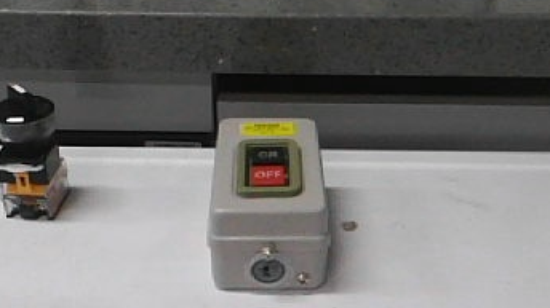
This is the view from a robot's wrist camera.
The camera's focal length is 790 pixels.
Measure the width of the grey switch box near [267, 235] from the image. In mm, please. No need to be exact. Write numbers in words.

fifty-five millimetres

